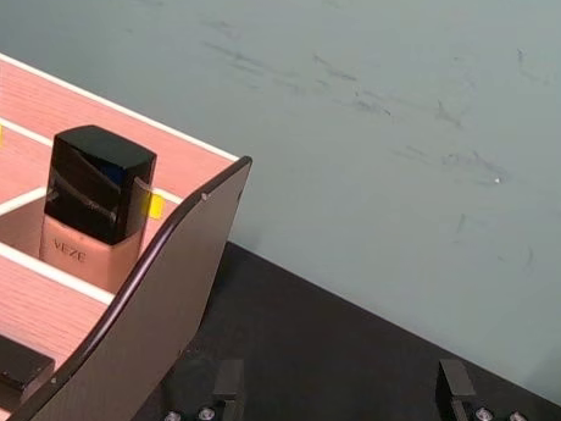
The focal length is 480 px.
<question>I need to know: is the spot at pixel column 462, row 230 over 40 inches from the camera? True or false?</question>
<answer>false</answer>
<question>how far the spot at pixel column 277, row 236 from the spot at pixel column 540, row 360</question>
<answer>10.4 inches</answer>
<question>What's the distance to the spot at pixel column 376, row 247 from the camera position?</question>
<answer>16.8 inches</answer>
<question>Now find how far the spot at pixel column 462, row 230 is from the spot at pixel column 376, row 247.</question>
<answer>3.0 inches</answer>
